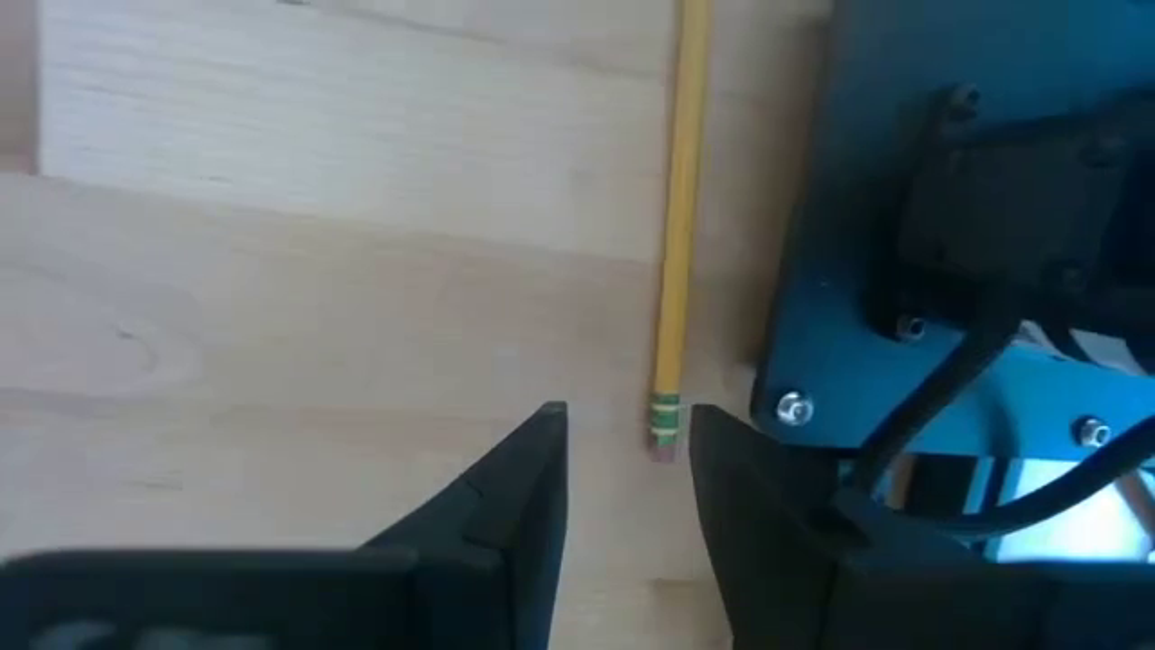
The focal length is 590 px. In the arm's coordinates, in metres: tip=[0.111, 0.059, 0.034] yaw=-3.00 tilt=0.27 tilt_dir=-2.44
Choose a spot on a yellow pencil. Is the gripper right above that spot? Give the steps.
Yellow pencil: at (679, 177)
Where the gripper would land: (571, 353)
Error right in the picture ≈ 0.029 m
Error up in the picture ≈ 0.046 m
Picture right, in the arm's axes = (cos(yaw), sin(yaw)) = (cos(-3.00), sin(-3.00)) = (-0.990, -0.141)
Picture up, in the arm's axes = (-sin(yaw), cos(yaw)) = (0.141, -0.990)
Move = error right × picture right + error up × picture up = 0.029 × (-0.990, -0.141) + 0.046 × (0.141, -0.990) = (-0.022, -0.050) m
Target = tip + move = (0.111, 0.059) + (-0.022, -0.050) = (0.089, 0.009) m
Distance to move = √((-0.022)² + (-0.050)²) = 0.055 m
Lined up (within 0.02 m)? 0.055 ≥ 0.02, so no
